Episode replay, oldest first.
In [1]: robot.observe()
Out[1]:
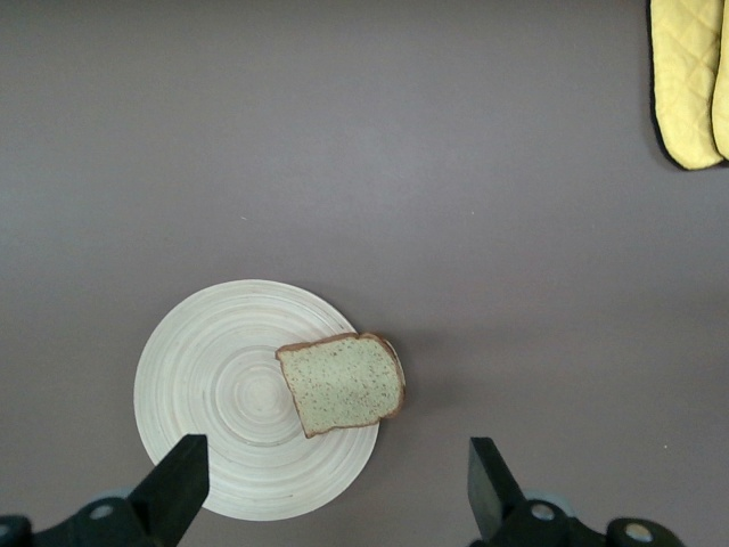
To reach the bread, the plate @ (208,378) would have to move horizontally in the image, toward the right.
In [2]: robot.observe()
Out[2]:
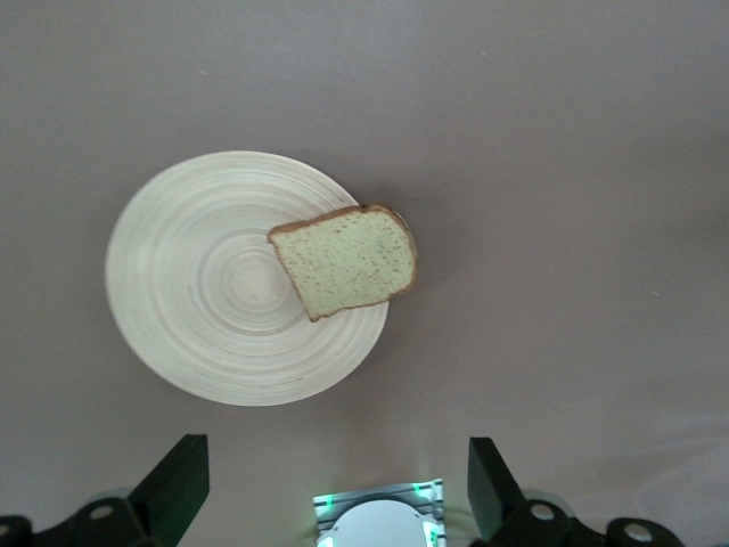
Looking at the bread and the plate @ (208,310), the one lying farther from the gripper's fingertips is the plate.
